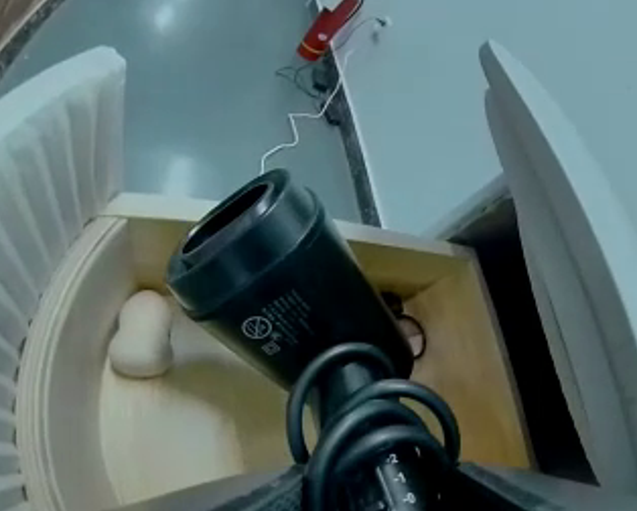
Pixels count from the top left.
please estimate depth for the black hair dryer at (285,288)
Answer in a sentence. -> The depth at the black hair dryer at (285,288) is 0.101 m.
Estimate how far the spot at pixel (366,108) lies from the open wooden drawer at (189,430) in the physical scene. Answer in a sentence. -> The estimated distance from the spot at pixel (366,108) to the open wooden drawer at (189,430) is 1.304 m.
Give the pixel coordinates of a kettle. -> This photo doesn't show any kettle.
